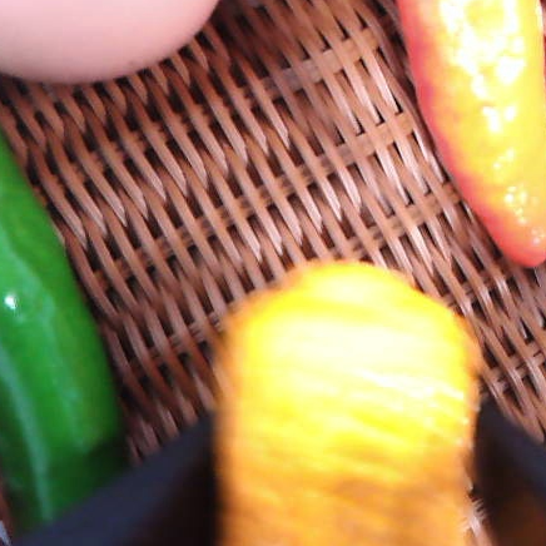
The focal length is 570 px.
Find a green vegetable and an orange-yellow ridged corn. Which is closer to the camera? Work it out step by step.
Green vegetable: at (11, 316), depth ≈ 11.1 cm
Orange-yellow ridged corn: at (343, 416), depth ≈ 9.0 cm
Depths: 9.0 < 11.1
Closer to the camera: orange-yellow ridged corn
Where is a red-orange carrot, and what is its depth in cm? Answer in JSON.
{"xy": [482, 100], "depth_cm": 12.1}
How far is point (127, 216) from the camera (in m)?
0.14
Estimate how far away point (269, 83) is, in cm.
13.9
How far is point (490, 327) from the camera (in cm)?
14.2
